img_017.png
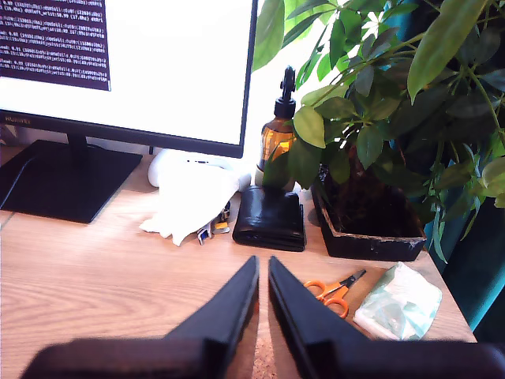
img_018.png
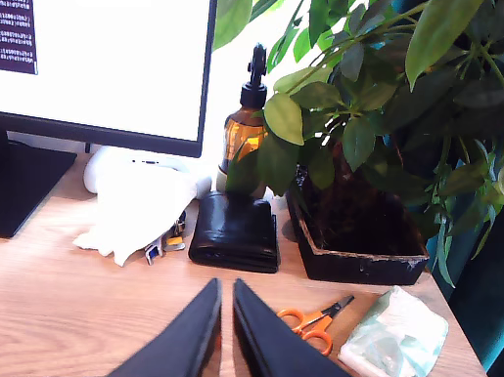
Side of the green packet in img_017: right.
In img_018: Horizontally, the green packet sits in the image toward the right.
